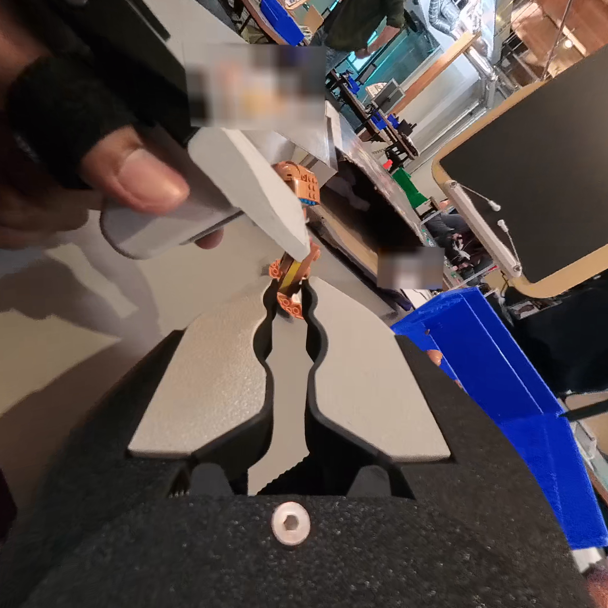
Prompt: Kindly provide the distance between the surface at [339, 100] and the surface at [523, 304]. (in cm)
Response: 453.2 centimeters

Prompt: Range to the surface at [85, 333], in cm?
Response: 15.0 centimeters

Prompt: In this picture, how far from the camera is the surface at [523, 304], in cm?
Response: 120.8 centimeters

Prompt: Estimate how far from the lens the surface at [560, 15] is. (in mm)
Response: 4057 millimeters

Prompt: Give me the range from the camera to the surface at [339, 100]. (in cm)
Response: 462.7 centimeters

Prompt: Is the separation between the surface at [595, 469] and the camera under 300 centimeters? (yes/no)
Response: Yes

